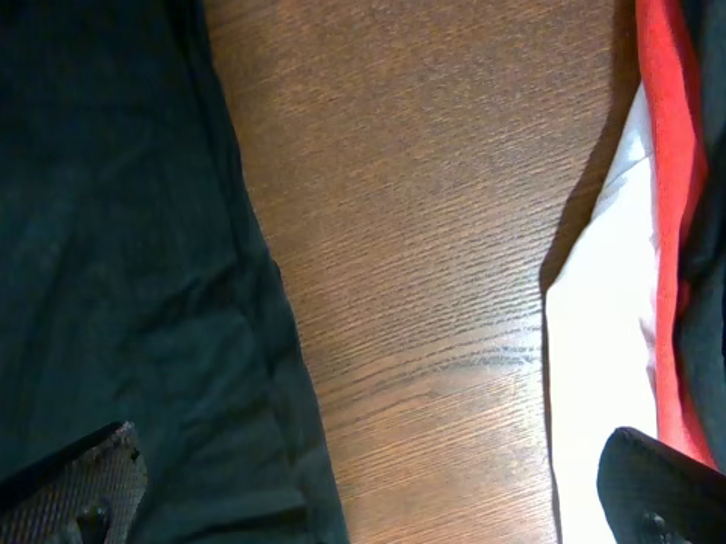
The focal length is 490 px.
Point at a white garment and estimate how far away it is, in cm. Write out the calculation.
Pixel: (602, 292)
Edges: (546, 314), (653, 315)
Span in the image = √((653 − 546)² + (315 − 314)²) = 107 px
True span ≈ 4.6 cm
Depth = focal length × true span ÷ span in the image = 490 × 4.6 ÷ 107 = 21.1 cm
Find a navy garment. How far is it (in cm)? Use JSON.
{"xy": [91, 310], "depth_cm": 20.8}
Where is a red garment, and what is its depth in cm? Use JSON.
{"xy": [666, 53], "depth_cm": 17.4}
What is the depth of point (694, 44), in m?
0.17
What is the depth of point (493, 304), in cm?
21.7
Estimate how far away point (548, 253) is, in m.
0.21
